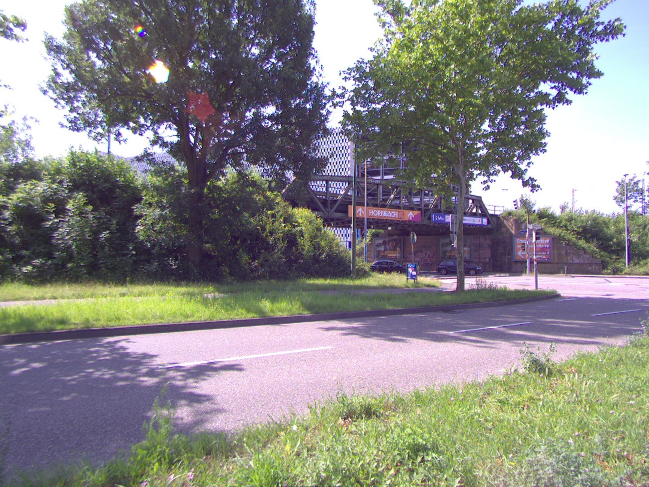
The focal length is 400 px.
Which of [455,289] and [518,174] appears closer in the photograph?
[455,289]

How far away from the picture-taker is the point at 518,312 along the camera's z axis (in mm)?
11717

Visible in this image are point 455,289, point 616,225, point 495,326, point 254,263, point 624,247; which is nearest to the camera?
point 495,326

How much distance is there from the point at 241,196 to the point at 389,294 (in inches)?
373

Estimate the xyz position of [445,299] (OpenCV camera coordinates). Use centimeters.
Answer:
(401, 180, 1337)

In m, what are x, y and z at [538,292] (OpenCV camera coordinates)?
(9.00, 1.98, 17.08)

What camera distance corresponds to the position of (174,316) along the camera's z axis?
893 cm

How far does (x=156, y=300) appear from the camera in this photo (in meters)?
10.4

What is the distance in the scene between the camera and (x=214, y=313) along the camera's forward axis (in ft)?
30.9

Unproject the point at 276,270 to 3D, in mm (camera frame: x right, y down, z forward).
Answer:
(-2761, 1493, 22869)

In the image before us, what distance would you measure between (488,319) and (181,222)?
1592 cm

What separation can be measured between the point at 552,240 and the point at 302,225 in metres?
33.8

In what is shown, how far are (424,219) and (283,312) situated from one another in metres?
34.4

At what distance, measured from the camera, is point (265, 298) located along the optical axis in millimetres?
11422

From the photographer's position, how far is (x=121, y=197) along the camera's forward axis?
21895 millimetres

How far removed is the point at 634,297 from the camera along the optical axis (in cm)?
1653

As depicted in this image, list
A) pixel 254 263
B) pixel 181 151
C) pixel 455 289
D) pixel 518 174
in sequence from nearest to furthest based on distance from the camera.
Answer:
pixel 455 289, pixel 518 174, pixel 181 151, pixel 254 263

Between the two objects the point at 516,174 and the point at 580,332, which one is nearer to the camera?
the point at 580,332

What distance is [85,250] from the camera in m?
19.0

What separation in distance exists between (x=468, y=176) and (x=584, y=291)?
7773 mm

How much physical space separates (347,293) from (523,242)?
38.3m

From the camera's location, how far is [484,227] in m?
49.2

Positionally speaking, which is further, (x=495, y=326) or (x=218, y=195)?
(x=218, y=195)
